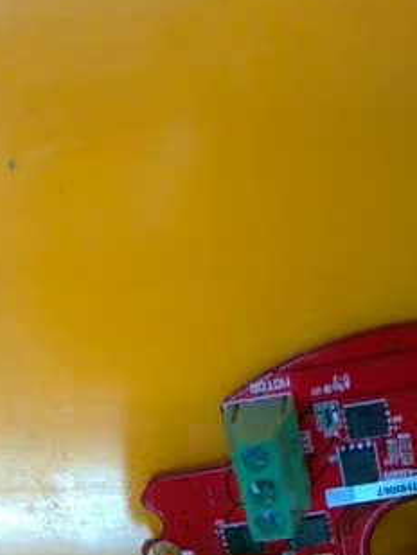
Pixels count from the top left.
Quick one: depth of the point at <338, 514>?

108 millimeters.

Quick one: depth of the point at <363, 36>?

89 millimeters.

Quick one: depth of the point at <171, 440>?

110 millimeters.

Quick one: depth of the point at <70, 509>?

116 millimeters.

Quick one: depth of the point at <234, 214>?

97 millimeters.

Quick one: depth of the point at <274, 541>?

110 millimeters.

